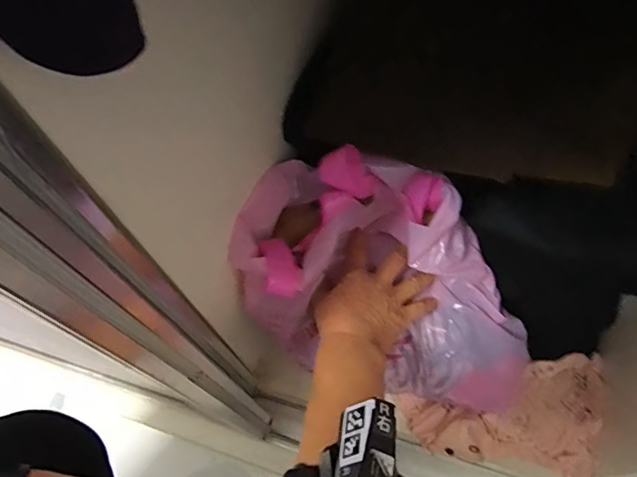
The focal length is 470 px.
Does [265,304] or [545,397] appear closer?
[265,304]

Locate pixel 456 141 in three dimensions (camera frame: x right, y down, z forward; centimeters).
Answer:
(17.6, -12.4, 59.0)

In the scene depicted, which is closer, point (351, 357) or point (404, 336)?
point (351, 357)

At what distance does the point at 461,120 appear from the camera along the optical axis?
0.579 meters

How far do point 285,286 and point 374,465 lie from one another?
0.203 meters

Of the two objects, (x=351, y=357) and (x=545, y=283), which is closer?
(x=351, y=357)

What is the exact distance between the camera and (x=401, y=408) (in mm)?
575

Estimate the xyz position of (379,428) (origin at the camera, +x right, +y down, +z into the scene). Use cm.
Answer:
(3.5, 11.0, 26.8)

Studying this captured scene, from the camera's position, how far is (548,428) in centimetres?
53.6

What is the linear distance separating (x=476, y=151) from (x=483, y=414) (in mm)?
322

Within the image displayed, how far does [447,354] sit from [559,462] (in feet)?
0.655

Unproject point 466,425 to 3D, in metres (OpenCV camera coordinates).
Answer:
(0.168, 0.212, 0.525)

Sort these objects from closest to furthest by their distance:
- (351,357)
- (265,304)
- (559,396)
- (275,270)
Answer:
(351,357)
(275,270)
(265,304)
(559,396)

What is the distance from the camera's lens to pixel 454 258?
1.464 feet

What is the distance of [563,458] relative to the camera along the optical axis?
0.528m

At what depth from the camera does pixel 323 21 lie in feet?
1.775

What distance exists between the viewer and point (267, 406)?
620mm

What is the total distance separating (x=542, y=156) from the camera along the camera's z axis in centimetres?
57.4

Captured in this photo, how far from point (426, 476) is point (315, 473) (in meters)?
0.341

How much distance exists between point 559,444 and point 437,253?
0.295 m

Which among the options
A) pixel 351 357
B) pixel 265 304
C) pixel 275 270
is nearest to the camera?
pixel 351 357

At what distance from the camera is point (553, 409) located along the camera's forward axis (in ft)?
1.776

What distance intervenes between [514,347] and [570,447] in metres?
0.148
